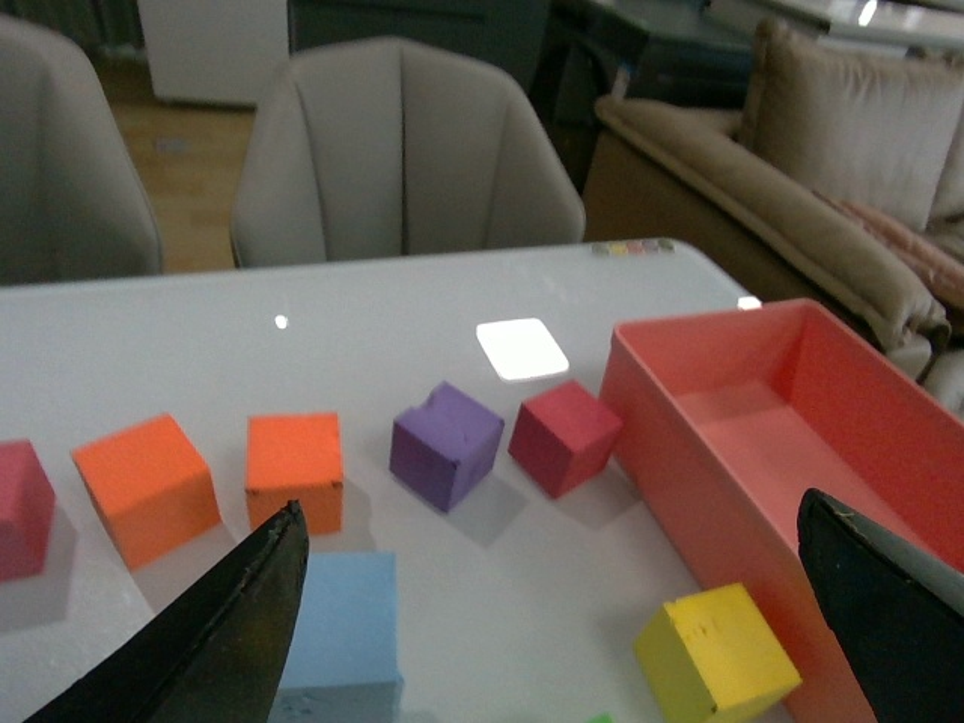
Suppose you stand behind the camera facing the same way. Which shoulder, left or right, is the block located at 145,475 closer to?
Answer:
left
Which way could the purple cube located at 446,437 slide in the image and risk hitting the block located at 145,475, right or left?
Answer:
left
